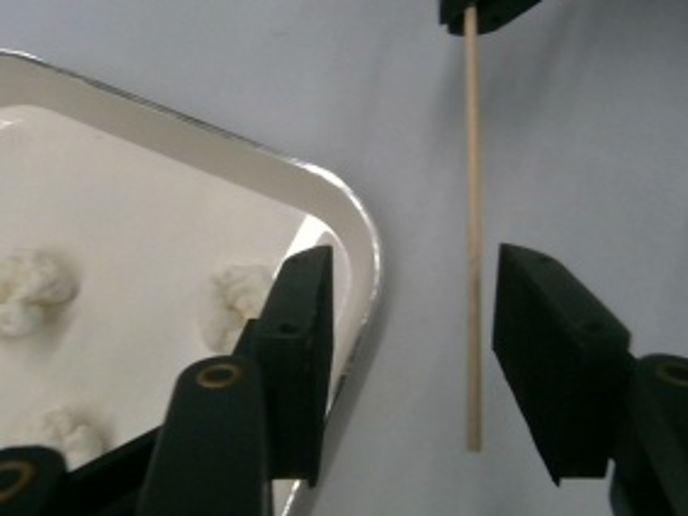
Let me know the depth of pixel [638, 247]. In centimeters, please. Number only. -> 15
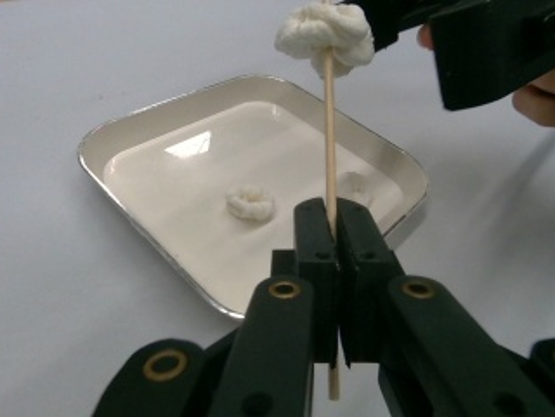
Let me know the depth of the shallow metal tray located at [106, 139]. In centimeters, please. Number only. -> 21
